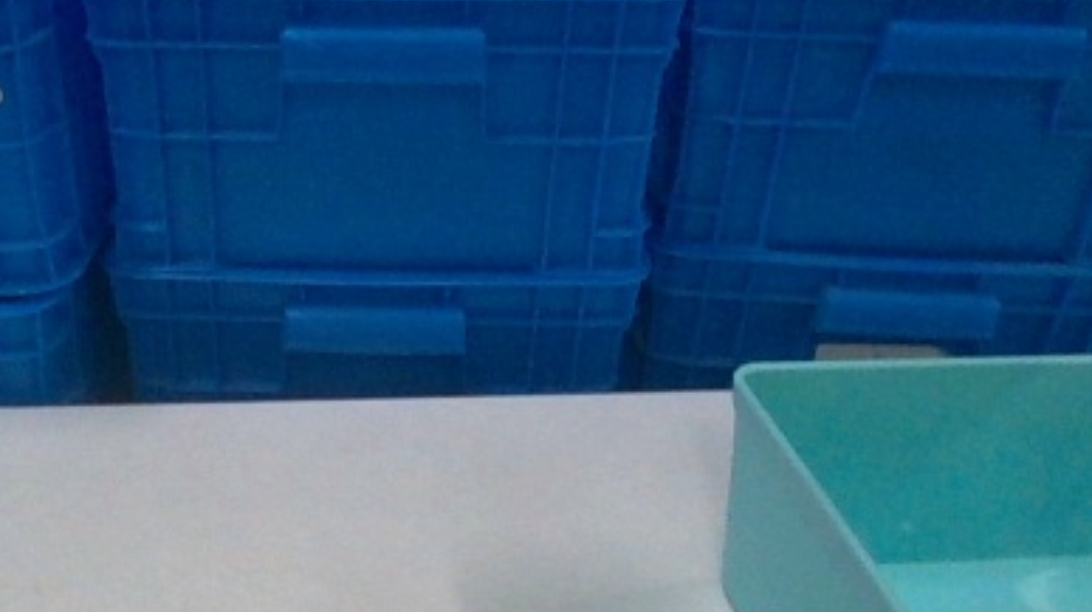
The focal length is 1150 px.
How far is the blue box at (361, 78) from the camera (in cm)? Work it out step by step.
Real size ≈ 29.0 cm
Endpoints: (105, 78), (658, 78)
Apparent size = 658 - 105 = 553 px
Depth = focal length × real size / apparent size = 1150 × 29.0 / 553 = 60.3 cm
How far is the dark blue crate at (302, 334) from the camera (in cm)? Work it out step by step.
Real size ≈ 29.3 cm
Endpoints: (127, 332), (621, 338)
Apparent size = √((621 - 127)² + (338 - 332)²) = 494 px
Depth = focal length × real size / apparent size = 1150 × 29.3 / 494 = 68.2 cm
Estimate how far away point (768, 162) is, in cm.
66.0
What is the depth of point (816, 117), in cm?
64.5
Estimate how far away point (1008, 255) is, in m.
0.683
